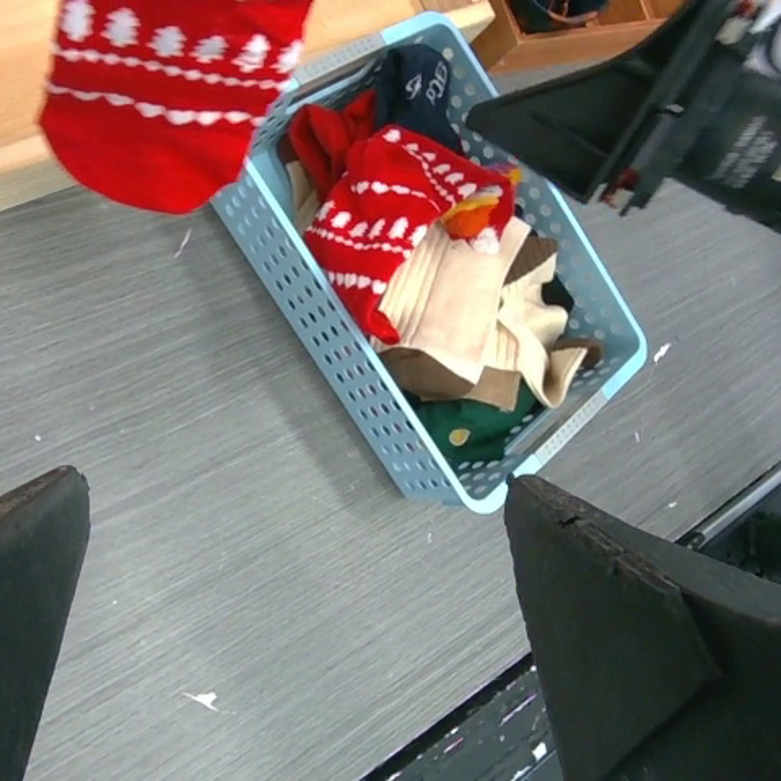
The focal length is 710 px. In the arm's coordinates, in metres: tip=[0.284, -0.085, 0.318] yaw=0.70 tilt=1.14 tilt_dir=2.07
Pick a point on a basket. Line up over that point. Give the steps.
Basket: pixel (256, 199)
Spot straight below the gripper: (102, 531)
Gap right in the image ≈ 0.071 m
Gap up in the image ≈ 0.199 m
Image right, in the arm's axes = (cos(yaw), sin(yaw)) = (cos(0.70), sin(0.70)) = (0.765, 0.644)
Image up, in the arm's axes = (-sin(yaw), cos(yaw)) = (-0.644, 0.765)
Move = gap right × image right + gap up × image up = 0.071 × (0.765, 0.644) + 0.199 × (-0.644, 0.765) = (-0.074, 0.198) m
Goal = tip + move = (0.284, -0.085) + (-0.074, 0.198) = (0.210, 0.113) m
Length of the move = √((-0.074)² + 0.198²) = 0.211 m
Lined up before moving (within 0.02 m)? 0.211 ≥ 0.02, so no
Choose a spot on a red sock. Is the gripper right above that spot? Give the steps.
Red sock: pixel (409, 178)
Spot straight below the gripper: (102, 531)
Gap right in the image ≈ 0.160 m
Gap up in the image ≈ 0.217 m
Image right, in the arm's axes = (cos(yaw), sin(yaw)) = (cos(0.70), sin(0.70)) = (0.765, 0.644)
Image up, in the arm's axes = (-sin(yaw), cos(yaw)) = (-0.644, 0.765)
Move = gap right × image right + gap up × image up = 0.160 × (0.765, 0.644) + 0.217 × (-0.644, 0.765) = (-0.017, 0.269) m
Goal = tip + move = (0.284, -0.085) + (-0.017, 0.269) = (0.267, 0.184) m
Length of the move = √((-0.017)² + 0.269²) = 0.270 m
Lined up (within 0.02 m)? 0.270 ≥ 0.02, so no
